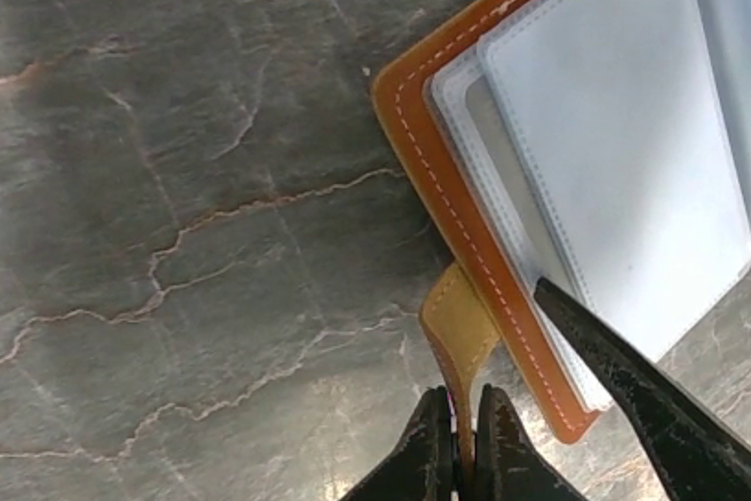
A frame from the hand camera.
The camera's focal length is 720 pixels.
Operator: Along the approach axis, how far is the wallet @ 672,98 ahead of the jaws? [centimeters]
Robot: about 5.9 centimeters
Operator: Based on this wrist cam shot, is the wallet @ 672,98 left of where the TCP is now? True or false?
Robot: false
